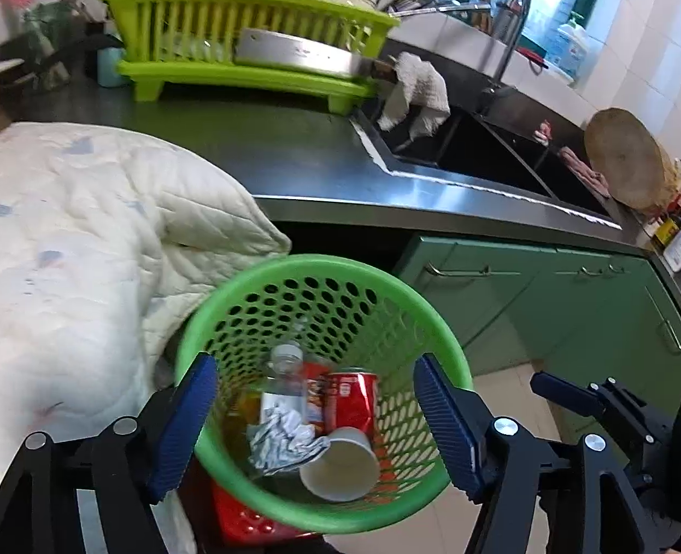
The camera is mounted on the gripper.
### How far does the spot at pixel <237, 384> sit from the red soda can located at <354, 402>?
6.2 inches

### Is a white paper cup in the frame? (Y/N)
Y

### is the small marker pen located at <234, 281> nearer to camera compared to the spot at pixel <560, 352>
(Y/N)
I can't tell, because I don't see any small marker pen.

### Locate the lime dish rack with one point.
<226, 80>

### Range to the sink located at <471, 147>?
23.5 inches

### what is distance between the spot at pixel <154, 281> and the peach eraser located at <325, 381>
I don't see the peach eraser anywhere in the frame.

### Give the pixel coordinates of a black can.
This image doesn't seem to have a black can in it.

